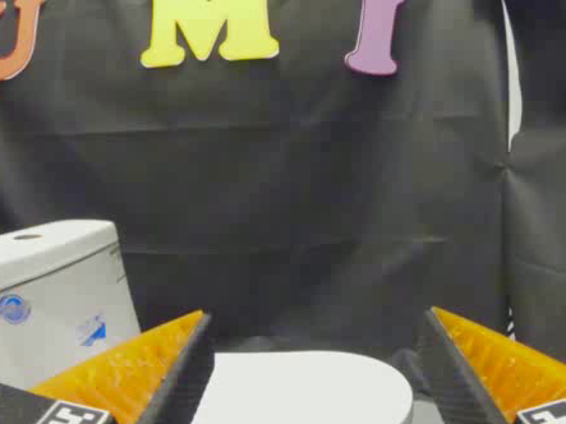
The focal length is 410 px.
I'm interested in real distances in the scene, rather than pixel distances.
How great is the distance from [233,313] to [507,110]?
3.520 ft

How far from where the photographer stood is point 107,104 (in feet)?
3.703

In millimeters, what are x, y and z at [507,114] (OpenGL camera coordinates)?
(580, 276, -921)

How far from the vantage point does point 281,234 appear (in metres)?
1.236

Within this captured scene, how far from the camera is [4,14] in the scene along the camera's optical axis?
1.035 meters

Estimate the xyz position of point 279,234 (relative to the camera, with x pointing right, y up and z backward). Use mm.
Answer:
(-12, -78, -1237)

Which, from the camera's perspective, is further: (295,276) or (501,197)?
(295,276)

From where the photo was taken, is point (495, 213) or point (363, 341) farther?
point (363, 341)

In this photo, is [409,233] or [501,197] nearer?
[501,197]

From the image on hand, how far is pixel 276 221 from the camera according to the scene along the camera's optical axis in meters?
1.226

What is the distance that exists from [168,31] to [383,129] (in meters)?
0.719

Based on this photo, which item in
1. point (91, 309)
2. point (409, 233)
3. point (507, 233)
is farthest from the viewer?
point (409, 233)

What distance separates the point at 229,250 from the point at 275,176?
29.7 centimetres

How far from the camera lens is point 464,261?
3.701 ft

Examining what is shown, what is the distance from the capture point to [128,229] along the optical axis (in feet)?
4.045

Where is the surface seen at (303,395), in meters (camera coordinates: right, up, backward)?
(0.026, -0.362, -0.637)

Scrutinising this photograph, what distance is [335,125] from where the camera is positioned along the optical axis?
1146mm

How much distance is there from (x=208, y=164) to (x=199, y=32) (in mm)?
440

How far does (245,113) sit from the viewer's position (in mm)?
1127

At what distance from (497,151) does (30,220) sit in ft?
4.813

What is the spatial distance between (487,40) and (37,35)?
4.563 feet

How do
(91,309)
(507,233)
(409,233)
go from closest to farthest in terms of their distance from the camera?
(91,309)
(507,233)
(409,233)

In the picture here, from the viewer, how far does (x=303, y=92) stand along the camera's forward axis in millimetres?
1110
